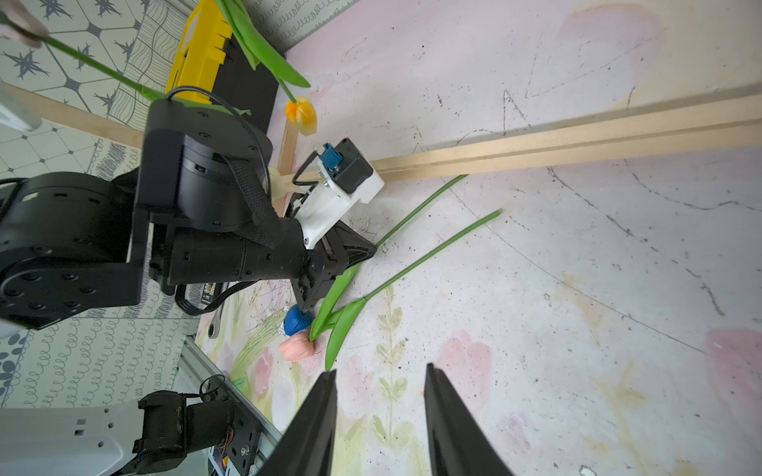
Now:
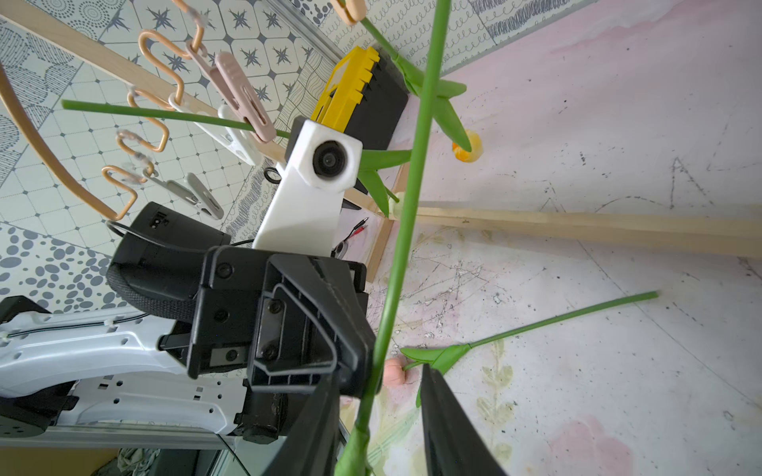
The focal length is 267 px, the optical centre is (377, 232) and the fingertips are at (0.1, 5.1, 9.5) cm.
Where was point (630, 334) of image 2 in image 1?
[483, 252]
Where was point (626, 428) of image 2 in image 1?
[485, 331]
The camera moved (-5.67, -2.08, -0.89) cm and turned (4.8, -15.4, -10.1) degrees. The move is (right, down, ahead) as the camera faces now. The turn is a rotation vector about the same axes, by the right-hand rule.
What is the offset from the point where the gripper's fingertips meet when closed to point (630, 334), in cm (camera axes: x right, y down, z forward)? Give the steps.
Match in image 1: (483, 252)
Lens distortion: small
Without the rotation = (483, 252) rotated by (-4.8, 15.4, 10.1) degrees = (572, 309)
Disparity in x = 572 - 630 = -58 px
Pixels from centre = 572 - 377 = 195 px
Depth = (focal length * move right - pixels from centre * move ahead) / disparity = (267 * (-5.67) - 195 * (-0.89)) / (-58) = (-1513.89 - (-173.55)) / (-58) = -1340.34 / (-58) = 23.1 cm
Right of the camera ~ 21.9 cm
Down from the camera ~ 8.3 cm
From the fingertips = (right, down, depth) - fingertips = (21.9, 8.3, 23.1) - (0.1, 5.1, 9.5) = (21.8, 3.2, 13.6) cm
Is that point where the fingertips would close? no
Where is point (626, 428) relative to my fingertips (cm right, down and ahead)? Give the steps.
Match in image 1: (485, 331)
Lens distortion: small
Without the rotation = (485, 331) rotated by (-4.8, 15.4, 10.1) degrees = (561, 404)
Disparity in x = 561 - 626 = -65 px
Pixels from centre = 561 - 377 = 184 px
Depth = (focal length * move right - pixels from centre * move ahead) / disparity = (267 * (-5.67) - 184 * (-0.89)) / (-65) = (-1513.89 - (-163.76)) / (-65) = -1350.13 / (-65) = 20.8 cm
Right of the camera ~ 19.4 cm
Down from the camera ~ 14.3 cm
From the fingertips = (right, down, depth) - fingertips = (19.4, 14.3, 20.8) - (0.1, 5.1, 9.5) = (19.3, 9.2, 11.3) cm
Is that point where the fingertips would close? no
